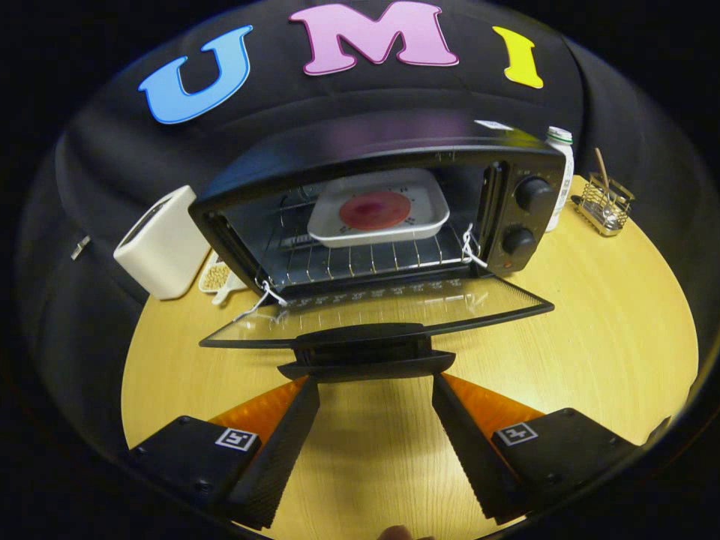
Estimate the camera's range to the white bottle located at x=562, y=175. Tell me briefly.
Estimated at 15.0 centimetres.
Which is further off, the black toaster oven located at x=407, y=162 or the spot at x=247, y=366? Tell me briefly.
The farther one is the spot at x=247, y=366.
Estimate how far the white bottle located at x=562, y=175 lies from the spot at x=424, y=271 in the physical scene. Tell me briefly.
Estimated: 19.3 centimetres.
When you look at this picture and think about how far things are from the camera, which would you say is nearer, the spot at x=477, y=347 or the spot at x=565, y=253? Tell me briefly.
Closer: the spot at x=477, y=347
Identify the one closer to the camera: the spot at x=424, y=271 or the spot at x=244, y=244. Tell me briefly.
The closer one is the spot at x=244, y=244.
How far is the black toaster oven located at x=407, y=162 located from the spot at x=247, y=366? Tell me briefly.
30.6 centimetres
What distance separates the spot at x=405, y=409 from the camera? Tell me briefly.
20.9 centimetres or so.
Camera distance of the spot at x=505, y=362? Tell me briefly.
It's about 21.6 centimetres away.
